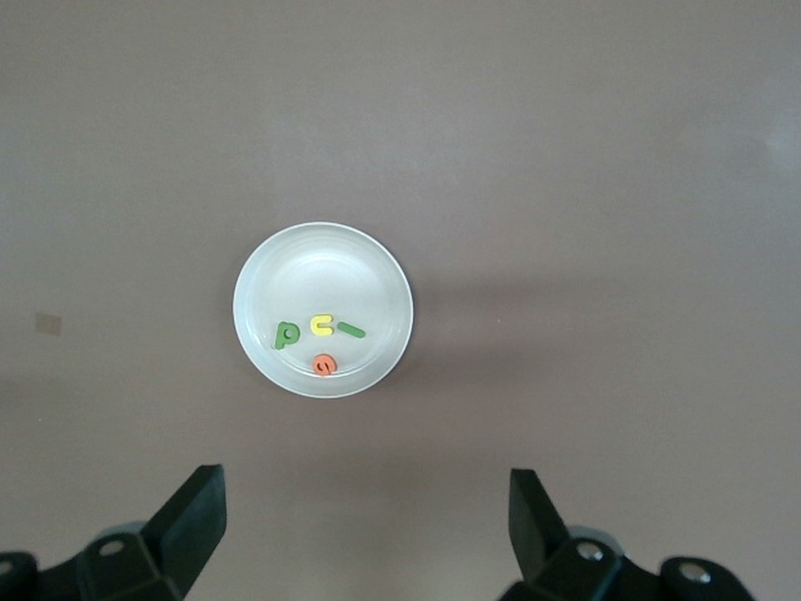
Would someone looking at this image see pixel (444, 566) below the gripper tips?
Yes.
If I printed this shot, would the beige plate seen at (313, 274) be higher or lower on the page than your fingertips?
In the shot, the beige plate seen at (313, 274) appears higher than the fingertips.
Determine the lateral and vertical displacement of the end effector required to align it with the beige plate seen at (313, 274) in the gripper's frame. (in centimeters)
The sideways and vertical offset from the gripper's axis to the beige plate seen at (313, 274) is 8.7 cm left and 4.6 cm up.
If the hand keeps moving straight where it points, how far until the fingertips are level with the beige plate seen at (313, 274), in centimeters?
Still 39.4 cm.
